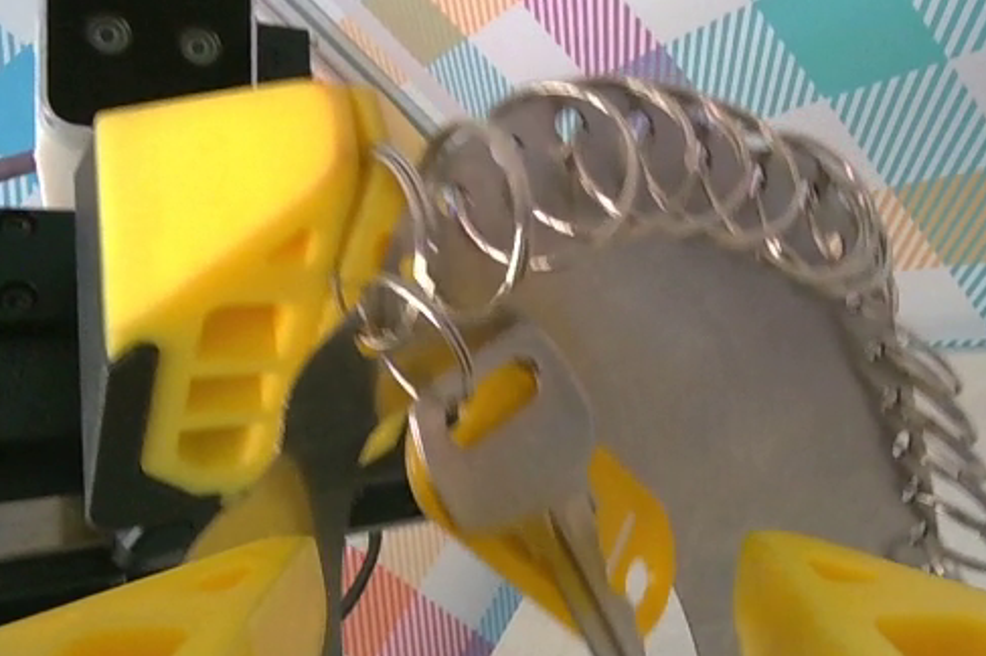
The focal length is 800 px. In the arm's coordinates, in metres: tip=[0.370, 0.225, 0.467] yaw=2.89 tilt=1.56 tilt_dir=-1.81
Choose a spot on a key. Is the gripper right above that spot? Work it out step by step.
Key: pixel (511, 478)
Going straight down, the gripper lands at: (525, 574)
Gap right in the image ≈ 0.006 m
Gap up in the image ≈ 0.005 m
Image right, in the arm's axes = (cos(yaw), sin(yaw)) = (cos(2.89), sin(2.89)) = (-0.969, 0.249)
Image up, in the arm's axes = (-sin(yaw), cos(yaw)) = (-0.249, -0.969)
Move = gap right × image right + gap up × image up = 0.006 × (-0.969, 0.249) + 0.005 × (-0.249, -0.969) = (-0.007, -0.003) m
New position = tip + move = (0.370, 0.225) + (-0.007, -0.003) = (0.363, 0.222) m
Length of the move = √((-0.007)² + (-0.003)²) = 0.008 m
Lined up (within 0.02 m)? 0.008 < 0.02, so yes
